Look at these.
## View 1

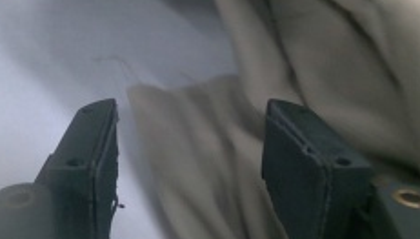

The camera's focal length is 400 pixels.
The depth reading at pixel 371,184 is 3 inches.
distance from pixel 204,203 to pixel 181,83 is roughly 2 inches
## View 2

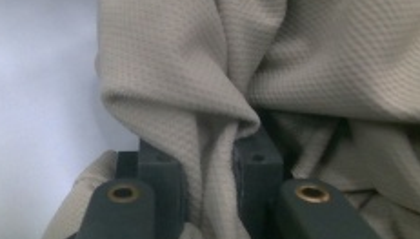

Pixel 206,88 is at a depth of 3 inches.
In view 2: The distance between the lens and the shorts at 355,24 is 3 inches.
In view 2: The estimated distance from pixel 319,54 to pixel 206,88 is 1 inch.
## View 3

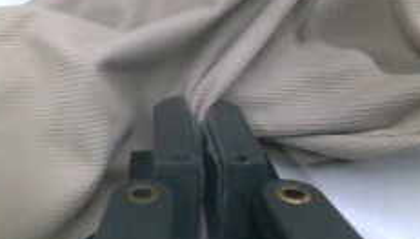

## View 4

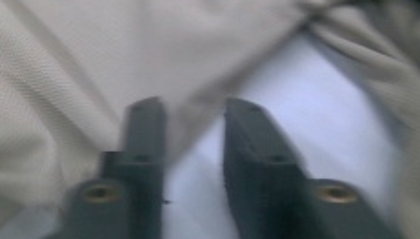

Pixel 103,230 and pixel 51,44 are 4 inches apart.
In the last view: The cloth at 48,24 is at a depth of 6 inches.
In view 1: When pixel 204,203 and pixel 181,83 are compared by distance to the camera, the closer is pixel 204,203.
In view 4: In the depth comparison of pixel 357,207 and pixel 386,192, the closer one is pixel 357,207.
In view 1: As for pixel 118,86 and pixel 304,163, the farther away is pixel 118,86.
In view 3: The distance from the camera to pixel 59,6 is 5 inches.
